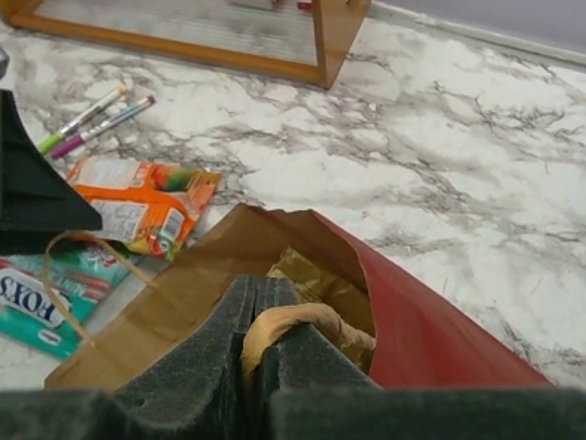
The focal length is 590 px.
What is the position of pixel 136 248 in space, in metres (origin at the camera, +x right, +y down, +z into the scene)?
(-0.149, 0.027, 0.559)

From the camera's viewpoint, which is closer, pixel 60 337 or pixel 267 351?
pixel 267 351

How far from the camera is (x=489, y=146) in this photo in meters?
0.64

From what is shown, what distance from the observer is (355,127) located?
2.200 feet

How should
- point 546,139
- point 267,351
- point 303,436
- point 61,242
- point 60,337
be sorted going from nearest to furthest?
1. point 303,436
2. point 267,351
3. point 60,337
4. point 61,242
5. point 546,139

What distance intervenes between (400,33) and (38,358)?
1.857ft

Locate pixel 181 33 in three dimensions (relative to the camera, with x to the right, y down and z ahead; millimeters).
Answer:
(-152, -254, 793)

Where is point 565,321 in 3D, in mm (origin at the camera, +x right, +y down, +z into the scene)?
(243, 90, 522)

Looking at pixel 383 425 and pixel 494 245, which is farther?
pixel 494 245

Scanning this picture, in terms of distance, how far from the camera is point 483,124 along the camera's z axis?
654mm

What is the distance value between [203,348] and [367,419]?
0.213 ft

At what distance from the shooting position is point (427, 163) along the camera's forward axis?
0.63 metres

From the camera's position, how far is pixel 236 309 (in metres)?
0.12

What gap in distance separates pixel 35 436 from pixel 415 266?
21.71 inches

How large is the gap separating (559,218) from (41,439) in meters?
0.61

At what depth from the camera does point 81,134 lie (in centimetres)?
70.2

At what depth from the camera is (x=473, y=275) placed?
0.56 metres

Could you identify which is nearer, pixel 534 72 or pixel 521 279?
pixel 521 279

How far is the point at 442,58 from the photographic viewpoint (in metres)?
0.72

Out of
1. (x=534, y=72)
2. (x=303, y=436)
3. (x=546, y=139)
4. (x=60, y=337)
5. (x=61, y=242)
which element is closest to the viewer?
(x=303, y=436)

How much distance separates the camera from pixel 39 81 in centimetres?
77.2

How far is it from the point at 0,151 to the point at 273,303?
35.5 cm

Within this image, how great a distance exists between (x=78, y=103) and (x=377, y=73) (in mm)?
379
